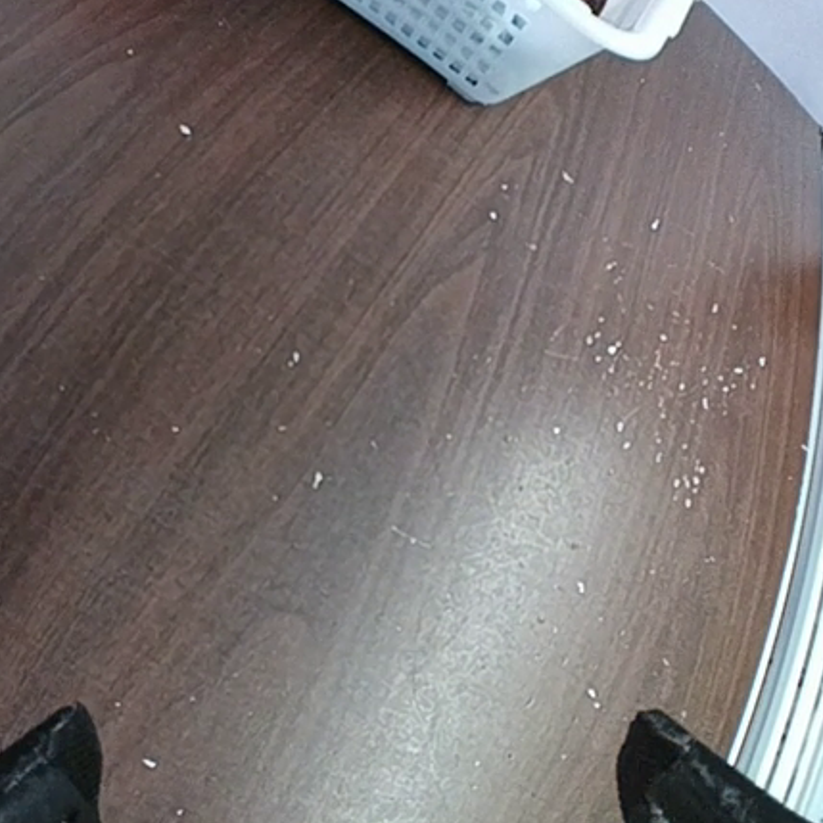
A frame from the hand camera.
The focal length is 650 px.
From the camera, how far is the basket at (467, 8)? About 24.9cm from the camera.
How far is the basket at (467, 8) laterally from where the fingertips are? About 4.8cm right.
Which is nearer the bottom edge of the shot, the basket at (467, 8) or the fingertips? The fingertips are nearer the bottom of the shot than the basket at (467, 8).
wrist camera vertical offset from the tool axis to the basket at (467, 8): 15.5cm up relative to the gripper axis.
